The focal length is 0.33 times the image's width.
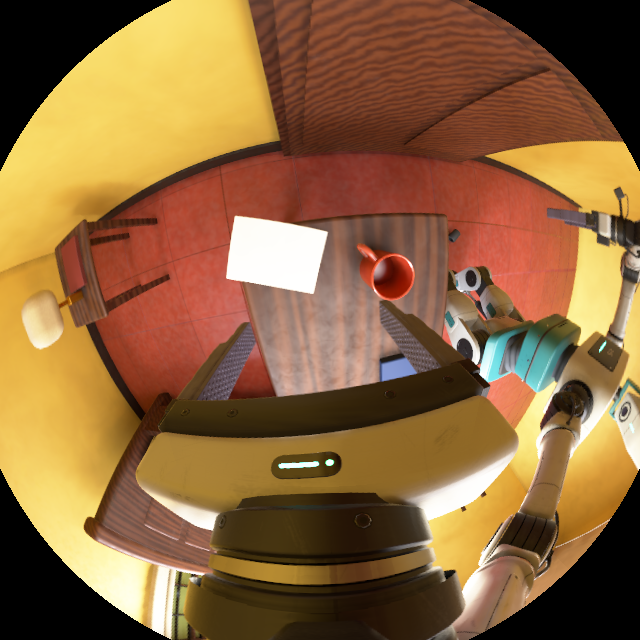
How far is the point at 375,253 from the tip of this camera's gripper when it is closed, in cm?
26.4

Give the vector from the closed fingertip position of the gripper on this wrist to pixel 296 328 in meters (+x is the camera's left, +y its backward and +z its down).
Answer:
(0.051, -0.295, 0.018)

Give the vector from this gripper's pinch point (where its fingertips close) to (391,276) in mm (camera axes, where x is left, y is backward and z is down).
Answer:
(-169, -256, -103)

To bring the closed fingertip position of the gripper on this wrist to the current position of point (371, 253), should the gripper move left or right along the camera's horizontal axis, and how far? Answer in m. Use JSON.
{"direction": "right", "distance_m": 0.098}

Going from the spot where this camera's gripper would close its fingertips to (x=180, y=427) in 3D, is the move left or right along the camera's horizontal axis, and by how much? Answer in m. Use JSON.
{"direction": "left", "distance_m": 0.050}

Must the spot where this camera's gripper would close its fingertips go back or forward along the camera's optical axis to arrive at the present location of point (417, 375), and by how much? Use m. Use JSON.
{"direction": "back", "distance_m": 0.133}

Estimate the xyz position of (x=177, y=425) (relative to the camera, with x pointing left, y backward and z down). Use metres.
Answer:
(0.057, -0.064, 0.042)

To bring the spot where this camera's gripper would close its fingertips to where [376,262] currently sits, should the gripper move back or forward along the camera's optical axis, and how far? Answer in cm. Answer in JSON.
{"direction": "forward", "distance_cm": 15.4}

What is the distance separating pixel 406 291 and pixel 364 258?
11.4 cm

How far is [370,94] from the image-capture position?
35.9 centimetres

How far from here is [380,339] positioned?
53.7 centimetres

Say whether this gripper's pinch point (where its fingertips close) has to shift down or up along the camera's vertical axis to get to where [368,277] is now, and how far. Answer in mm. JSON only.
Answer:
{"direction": "up", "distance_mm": 83}

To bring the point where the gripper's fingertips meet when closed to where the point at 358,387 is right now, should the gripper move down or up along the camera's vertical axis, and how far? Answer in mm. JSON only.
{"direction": "down", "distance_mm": 23}

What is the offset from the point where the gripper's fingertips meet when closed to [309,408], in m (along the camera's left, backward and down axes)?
(-0.001, 0.139, 0.028)

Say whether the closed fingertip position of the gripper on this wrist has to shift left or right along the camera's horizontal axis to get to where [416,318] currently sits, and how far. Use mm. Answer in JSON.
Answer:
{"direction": "right", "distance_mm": 77}

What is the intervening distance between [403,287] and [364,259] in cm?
10.0

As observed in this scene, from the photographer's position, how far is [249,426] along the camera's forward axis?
0.209 ft

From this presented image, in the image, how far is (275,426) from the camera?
0.06 metres

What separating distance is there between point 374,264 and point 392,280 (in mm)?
109

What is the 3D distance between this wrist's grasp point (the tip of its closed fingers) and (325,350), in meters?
0.34
